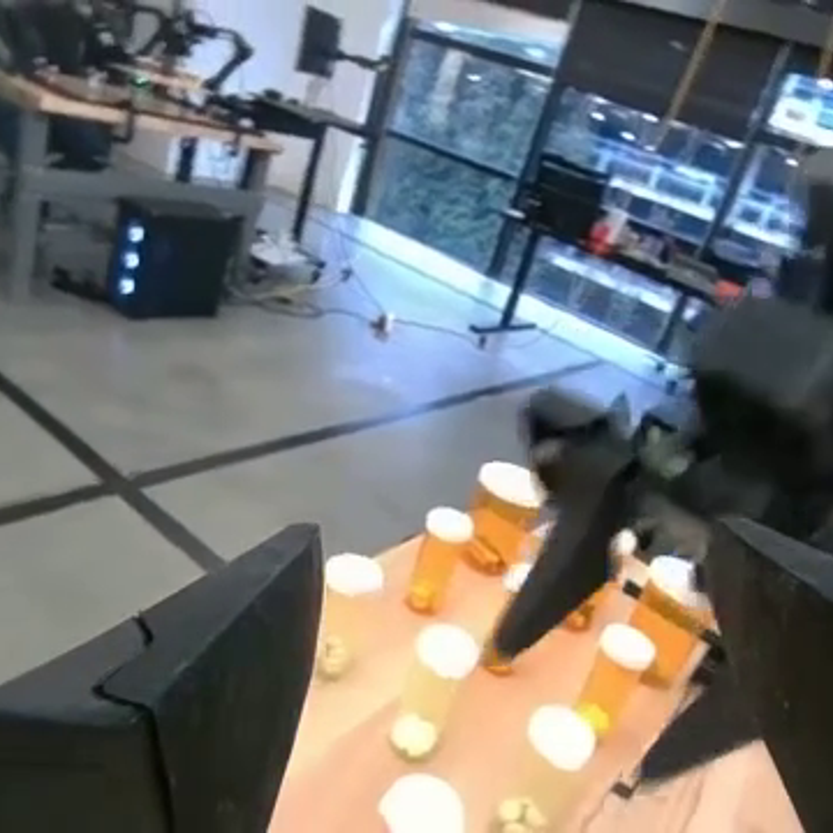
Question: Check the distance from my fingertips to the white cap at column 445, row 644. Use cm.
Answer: 23.9

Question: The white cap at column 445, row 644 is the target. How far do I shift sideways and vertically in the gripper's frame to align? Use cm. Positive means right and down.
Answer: -1.1, 15.1

